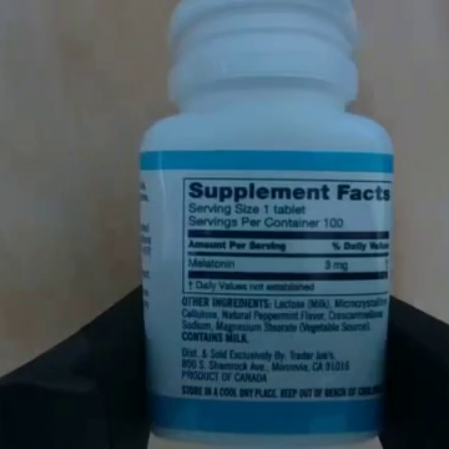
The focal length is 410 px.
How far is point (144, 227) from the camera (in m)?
0.075
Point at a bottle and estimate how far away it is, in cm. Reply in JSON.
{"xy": [266, 186], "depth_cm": 6.8}
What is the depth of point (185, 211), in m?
0.070
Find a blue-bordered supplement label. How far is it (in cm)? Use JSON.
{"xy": [268, 220], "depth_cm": 6.8}
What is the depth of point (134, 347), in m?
0.073
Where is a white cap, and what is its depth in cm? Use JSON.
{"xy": [237, 38], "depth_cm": 7.3}
